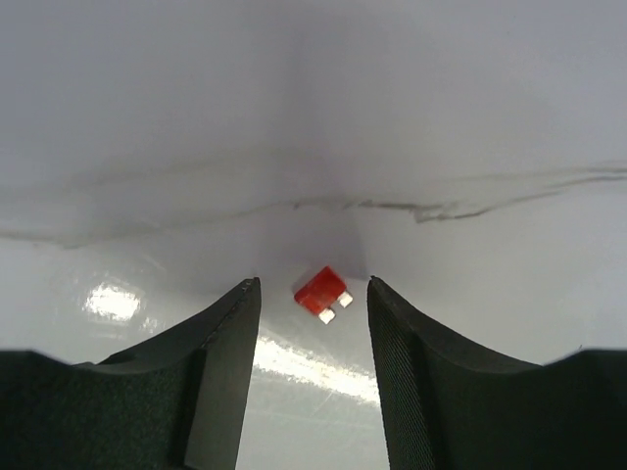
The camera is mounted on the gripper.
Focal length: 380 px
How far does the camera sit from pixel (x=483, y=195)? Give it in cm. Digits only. 15.5
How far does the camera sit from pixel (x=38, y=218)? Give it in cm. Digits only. 13.9
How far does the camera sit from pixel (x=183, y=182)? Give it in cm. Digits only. 14.1
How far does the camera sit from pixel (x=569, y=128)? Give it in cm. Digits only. 15.2
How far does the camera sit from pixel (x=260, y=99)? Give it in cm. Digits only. 13.6
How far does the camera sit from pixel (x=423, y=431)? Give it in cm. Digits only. 7.0
